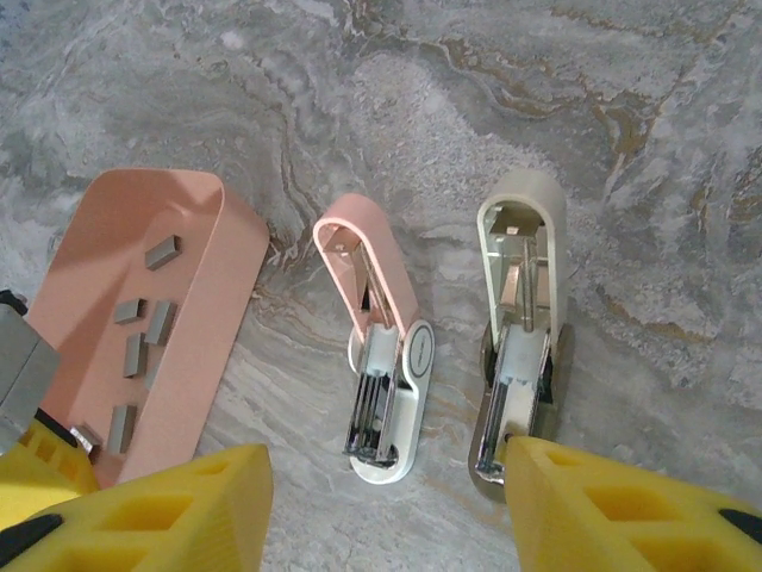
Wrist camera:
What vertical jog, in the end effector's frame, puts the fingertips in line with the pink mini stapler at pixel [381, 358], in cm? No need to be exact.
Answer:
3 cm down
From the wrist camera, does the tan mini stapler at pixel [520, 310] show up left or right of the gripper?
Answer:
right
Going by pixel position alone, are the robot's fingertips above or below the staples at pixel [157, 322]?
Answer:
below
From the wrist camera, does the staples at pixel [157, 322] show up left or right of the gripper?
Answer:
left
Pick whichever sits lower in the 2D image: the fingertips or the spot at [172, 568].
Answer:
the spot at [172, 568]
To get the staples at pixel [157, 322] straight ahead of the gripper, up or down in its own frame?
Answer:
down
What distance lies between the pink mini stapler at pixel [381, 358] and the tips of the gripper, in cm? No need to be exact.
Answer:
9 cm
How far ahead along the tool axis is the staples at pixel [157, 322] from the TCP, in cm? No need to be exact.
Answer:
17 cm
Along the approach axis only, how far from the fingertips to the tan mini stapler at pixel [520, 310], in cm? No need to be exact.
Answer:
7 cm
